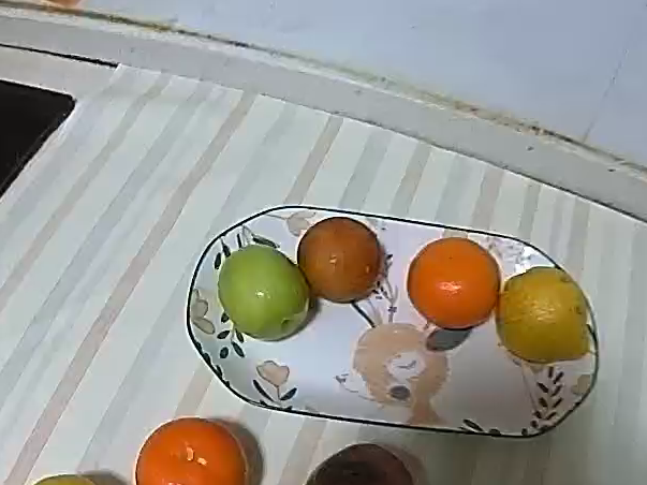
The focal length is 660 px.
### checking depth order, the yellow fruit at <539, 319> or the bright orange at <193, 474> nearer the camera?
The bright orange

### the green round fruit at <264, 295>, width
About 5.2 centimeters

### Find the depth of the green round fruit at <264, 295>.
About 40.1 centimeters

